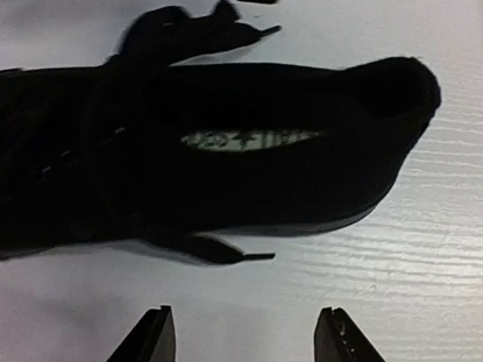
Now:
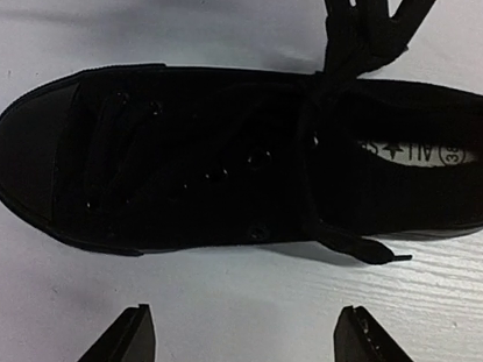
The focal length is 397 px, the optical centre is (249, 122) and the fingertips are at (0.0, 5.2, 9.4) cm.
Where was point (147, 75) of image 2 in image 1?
[2, 80]
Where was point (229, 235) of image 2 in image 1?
[61, 235]
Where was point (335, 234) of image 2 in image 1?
[156, 231]
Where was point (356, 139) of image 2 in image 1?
[196, 131]
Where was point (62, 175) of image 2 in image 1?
out of view
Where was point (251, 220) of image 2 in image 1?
[74, 218]
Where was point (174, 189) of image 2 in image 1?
[1, 189]
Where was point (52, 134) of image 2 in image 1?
out of view
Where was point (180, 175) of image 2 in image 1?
[1, 177]
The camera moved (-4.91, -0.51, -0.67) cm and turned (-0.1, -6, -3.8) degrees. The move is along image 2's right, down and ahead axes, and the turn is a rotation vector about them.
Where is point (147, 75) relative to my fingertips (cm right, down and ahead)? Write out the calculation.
Same point in image 1: (2, 80)
Lens distortion: too large to triangulate
Estimated depth ≈ 16.5 cm
Right of the camera ≈ -4.4 cm
Down from the camera ≈ -2.0 cm
From the fingertips = (right, down, depth) − fingertips = (-4.4, -2.0, 16.5) − (0.0, 5.2, 9.4) = (-4.4, -7.2, 7.1) cm
Would the fingertips close on that exact spot? no
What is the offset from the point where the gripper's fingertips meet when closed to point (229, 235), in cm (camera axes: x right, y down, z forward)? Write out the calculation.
Same point in image 1: (61, 235)
Lens distortion: too large to triangulate
Estimated depth ≈ 14.1 cm
Right of the camera = (x − centre x) × depth ÷ focal length = (229 − 249) × 14.1 ÷ 397 = -0.7 cm
Down from the camera = (y − centre y) × depth ÷ focal length = (235 − 122) × 14.1 ÷ 397 = 4.0 cm
From the fingertips = (right, down, depth) − fingertips = (-0.7, 4.0, 14.1) − (0.0, 5.2, 9.4) = (-0.7, -1.2, 4.7) cm
Would the fingertips close on that exact spot? no
